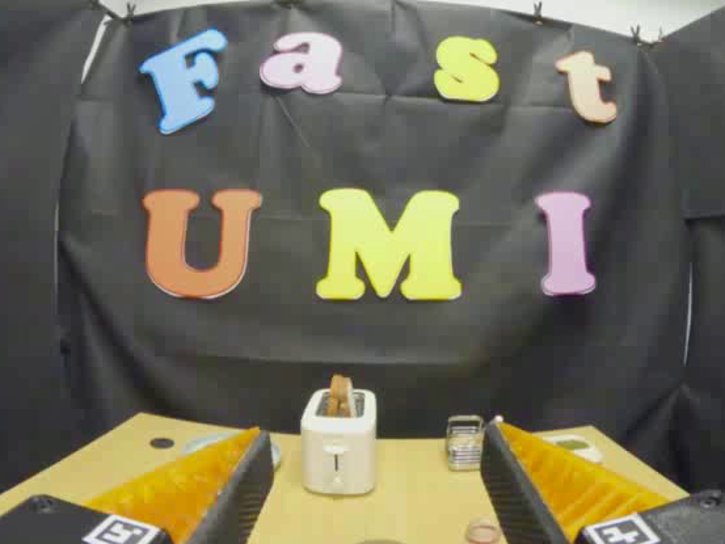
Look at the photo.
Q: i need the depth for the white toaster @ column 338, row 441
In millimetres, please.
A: 635 mm
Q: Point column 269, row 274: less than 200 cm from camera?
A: Yes
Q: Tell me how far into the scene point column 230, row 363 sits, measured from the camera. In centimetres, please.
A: 100.3 cm
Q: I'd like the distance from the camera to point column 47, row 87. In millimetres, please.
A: 889 mm
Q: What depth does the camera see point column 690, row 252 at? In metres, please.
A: 1.000 m
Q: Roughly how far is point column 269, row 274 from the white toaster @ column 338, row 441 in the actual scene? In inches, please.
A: 20.8 in
